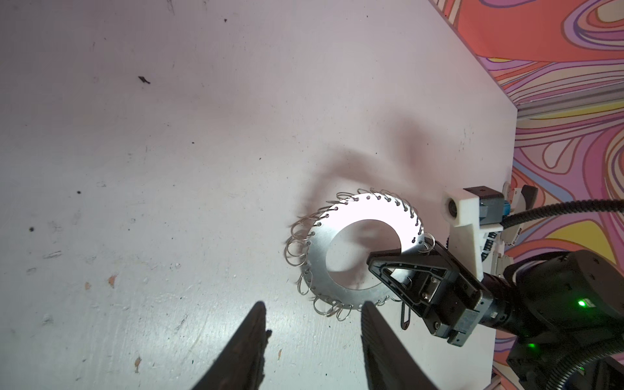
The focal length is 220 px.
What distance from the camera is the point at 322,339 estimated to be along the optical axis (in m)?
0.26

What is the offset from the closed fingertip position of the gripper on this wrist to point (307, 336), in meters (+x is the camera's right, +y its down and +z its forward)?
(-0.006, 0.104, 0.154)

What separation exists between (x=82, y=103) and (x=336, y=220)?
210mm

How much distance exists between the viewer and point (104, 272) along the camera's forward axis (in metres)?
0.15

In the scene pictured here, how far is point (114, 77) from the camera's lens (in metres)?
0.15

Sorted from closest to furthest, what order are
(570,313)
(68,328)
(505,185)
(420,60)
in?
(68,328)
(570,313)
(420,60)
(505,185)

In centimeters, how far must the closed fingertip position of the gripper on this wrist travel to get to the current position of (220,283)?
13.2

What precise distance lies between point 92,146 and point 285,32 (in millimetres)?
188

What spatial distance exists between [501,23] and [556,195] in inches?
17.97

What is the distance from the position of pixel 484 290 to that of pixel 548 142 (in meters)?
0.68

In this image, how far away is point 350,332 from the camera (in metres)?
0.29

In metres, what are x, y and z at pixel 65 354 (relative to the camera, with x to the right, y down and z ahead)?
(-0.162, 0.100, 0.143)

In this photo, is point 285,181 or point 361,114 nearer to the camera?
point 285,181

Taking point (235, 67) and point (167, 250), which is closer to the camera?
point (167, 250)

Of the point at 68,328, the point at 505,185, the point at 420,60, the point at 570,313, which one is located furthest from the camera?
the point at 505,185

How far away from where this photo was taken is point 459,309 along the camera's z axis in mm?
222

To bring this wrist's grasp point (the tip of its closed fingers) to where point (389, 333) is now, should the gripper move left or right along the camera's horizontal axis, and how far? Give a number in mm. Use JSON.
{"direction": "right", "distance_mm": 26}

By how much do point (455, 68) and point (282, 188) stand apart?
41.8 cm

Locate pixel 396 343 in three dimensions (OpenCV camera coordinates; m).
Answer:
(0.027, 0.046, 0.070)

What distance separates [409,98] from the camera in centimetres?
34.1

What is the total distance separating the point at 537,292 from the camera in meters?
0.22

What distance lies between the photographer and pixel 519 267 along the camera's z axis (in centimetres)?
25.2

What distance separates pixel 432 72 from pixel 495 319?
350mm

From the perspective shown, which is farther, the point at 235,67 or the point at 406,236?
the point at 406,236

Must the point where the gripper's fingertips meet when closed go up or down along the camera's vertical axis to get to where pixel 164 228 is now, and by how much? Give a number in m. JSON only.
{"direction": "up", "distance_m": 0.024}

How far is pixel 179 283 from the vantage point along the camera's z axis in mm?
177

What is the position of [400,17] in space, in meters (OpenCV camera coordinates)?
(0.128, -0.241, 0.322)
